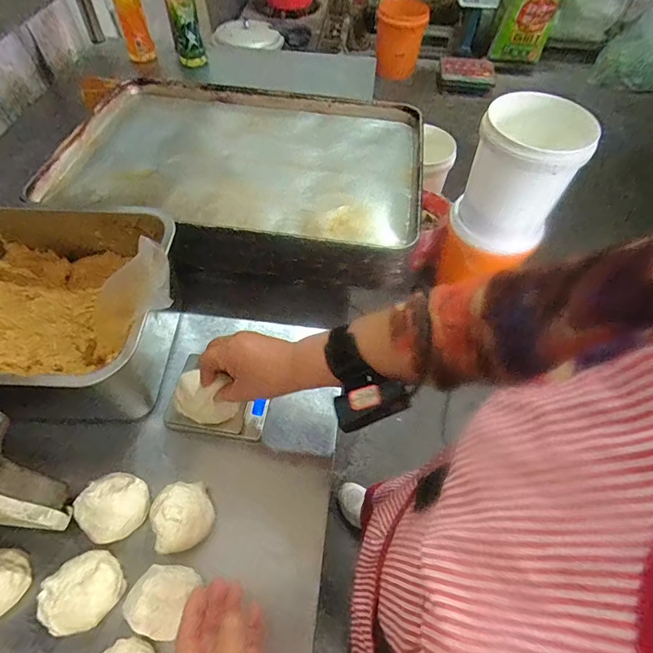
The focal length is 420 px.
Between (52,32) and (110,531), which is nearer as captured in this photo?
(110,531)

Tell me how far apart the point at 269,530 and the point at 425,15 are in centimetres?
255.7

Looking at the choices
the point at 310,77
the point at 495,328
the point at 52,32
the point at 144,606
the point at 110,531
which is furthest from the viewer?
the point at 310,77

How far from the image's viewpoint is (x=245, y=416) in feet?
1.747

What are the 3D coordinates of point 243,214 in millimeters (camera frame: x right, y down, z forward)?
(-127, -172, 649)

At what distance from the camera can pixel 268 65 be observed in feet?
4.321

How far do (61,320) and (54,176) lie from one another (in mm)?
270

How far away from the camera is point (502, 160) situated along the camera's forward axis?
1147 millimetres

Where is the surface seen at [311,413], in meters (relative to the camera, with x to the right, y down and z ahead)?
(-0.020, 0.114, 0.552)

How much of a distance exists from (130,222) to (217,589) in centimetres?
44.6

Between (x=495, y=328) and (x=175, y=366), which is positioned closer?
(x=495, y=328)

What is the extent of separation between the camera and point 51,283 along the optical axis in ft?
1.910

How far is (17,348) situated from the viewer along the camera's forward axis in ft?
1.647

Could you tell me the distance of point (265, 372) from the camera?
0.429 meters

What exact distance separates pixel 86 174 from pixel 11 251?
198 mm

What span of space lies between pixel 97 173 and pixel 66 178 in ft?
0.158

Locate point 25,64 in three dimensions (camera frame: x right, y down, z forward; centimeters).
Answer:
(-69.6, -60.7, 97.3)

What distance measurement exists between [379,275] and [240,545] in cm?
84.8

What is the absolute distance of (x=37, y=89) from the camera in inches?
40.38

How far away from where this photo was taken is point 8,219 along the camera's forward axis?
0.561 meters

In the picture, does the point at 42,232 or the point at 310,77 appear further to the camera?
the point at 310,77

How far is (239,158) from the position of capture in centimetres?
73.2

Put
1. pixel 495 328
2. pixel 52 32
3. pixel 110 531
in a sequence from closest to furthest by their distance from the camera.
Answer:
pixel 495 328, pixel 110 531, pixel 52 32
